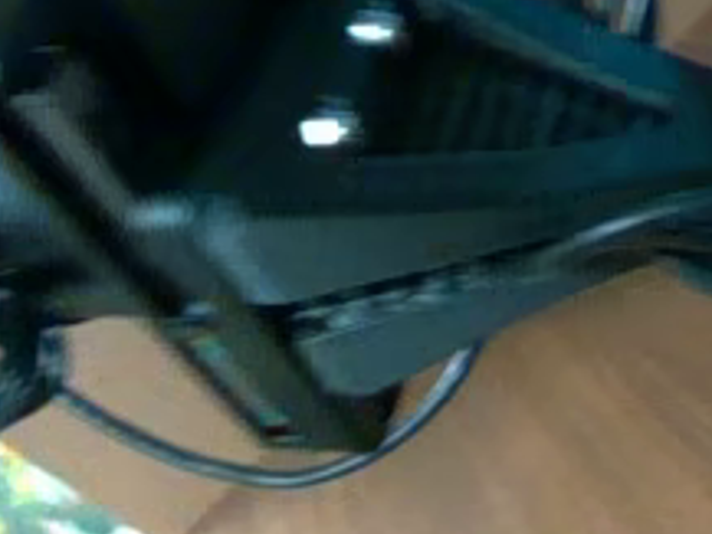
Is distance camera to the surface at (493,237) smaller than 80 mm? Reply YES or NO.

NO

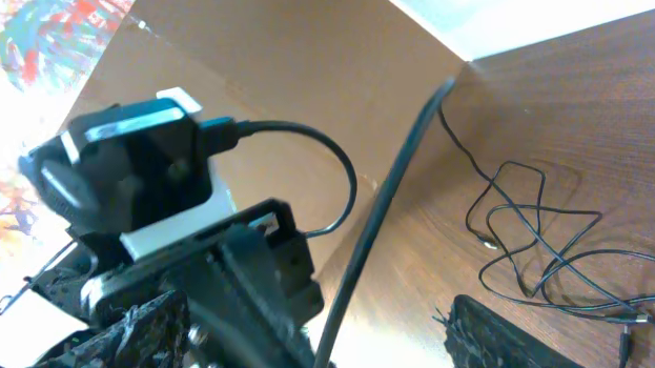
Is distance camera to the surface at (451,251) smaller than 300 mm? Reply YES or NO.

NO

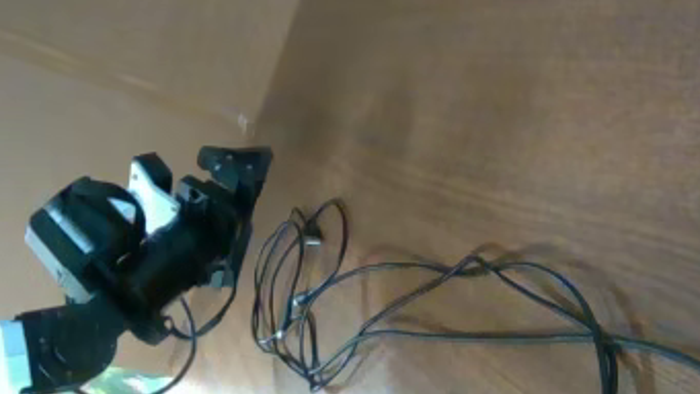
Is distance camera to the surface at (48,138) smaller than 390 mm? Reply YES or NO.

NO

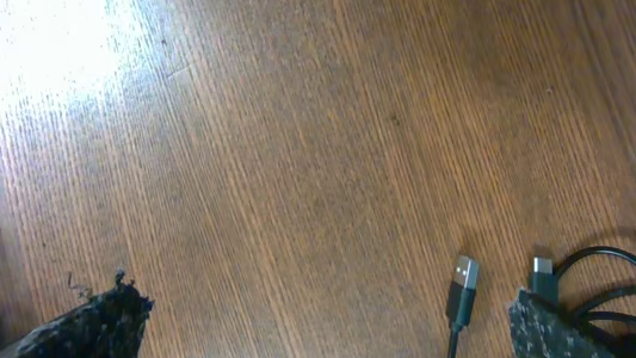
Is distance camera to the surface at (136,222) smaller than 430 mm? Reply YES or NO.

YES

